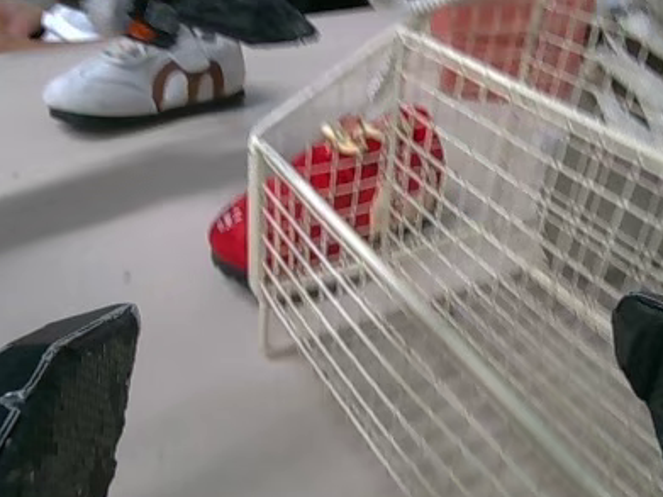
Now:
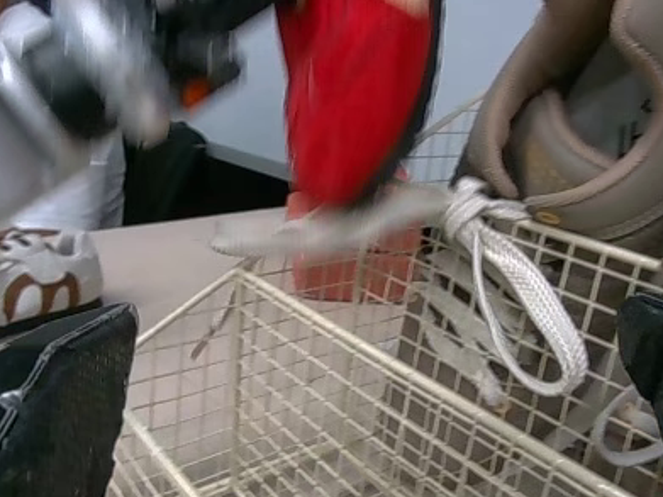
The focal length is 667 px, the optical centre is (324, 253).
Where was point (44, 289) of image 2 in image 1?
[190, 77]
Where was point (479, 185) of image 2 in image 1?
out of view
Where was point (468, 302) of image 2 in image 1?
out of view
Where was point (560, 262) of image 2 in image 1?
out of view
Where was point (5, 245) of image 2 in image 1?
hidden
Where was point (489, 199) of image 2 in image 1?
out of view
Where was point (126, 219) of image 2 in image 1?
hidden
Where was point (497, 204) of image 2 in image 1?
out of view
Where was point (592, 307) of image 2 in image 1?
out of view
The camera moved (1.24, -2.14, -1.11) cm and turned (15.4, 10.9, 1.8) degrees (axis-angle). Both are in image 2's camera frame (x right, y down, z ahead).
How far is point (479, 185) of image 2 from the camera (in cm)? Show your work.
Match in image 1: out of view, so can't triangulate
Estimated depth ≈ 24.4 cm
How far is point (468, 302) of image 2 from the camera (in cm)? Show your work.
Match in image 1: out of view, so can't triangulate
Estimated depth ≈ 27.4 cm
